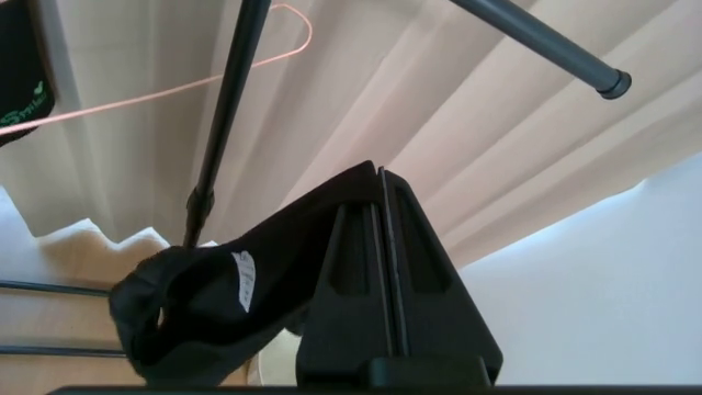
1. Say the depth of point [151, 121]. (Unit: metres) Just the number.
0.80
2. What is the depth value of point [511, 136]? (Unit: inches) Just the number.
28
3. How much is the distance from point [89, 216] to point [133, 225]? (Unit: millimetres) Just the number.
127
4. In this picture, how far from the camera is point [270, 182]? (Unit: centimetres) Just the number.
92
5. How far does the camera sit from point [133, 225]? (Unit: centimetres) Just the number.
111
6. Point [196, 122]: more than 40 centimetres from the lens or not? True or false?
true
